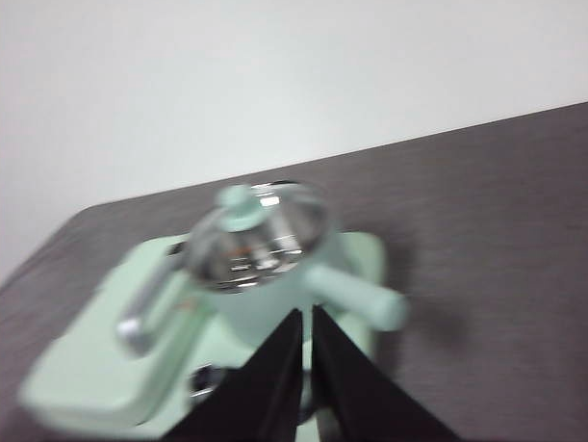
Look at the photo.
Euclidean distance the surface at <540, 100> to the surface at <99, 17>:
30.0 in
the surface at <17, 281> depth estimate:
34.8 in
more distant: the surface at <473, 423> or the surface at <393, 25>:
The surface at <393, 25>
